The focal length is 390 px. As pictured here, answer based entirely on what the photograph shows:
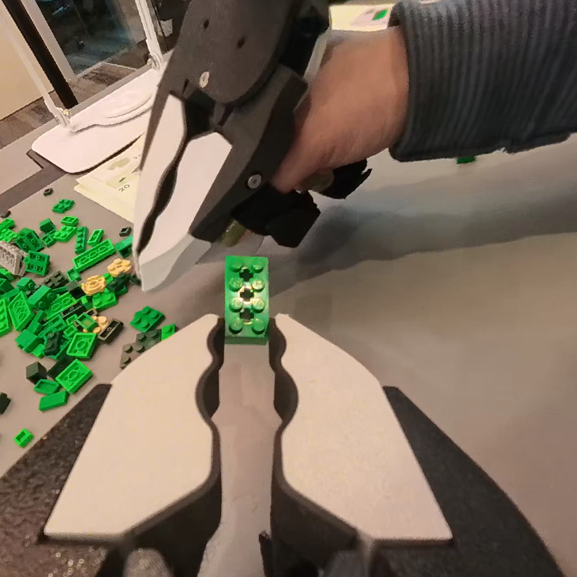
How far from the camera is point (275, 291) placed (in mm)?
228

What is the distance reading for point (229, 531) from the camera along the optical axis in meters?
0.139

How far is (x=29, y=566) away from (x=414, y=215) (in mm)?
243

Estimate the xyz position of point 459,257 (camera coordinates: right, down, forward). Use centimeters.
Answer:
(8.6, -1.3, 22.0)

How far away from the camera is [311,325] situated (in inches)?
8.08

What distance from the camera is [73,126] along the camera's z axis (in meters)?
0.471

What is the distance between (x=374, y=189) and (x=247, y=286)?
161 mm

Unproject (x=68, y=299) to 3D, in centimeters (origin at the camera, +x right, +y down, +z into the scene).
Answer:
(-15.1, 0.8, 25.4)

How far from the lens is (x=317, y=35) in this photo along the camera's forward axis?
157mm

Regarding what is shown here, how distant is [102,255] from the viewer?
28.2cm

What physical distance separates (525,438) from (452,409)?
0.025 metres

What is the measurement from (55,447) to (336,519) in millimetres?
55

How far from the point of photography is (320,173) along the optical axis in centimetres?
20.8

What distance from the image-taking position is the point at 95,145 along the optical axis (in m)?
0.428

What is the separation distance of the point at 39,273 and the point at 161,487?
0.280 meters

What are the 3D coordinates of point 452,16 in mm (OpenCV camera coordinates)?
(62, -104, 183)

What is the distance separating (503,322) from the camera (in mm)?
187
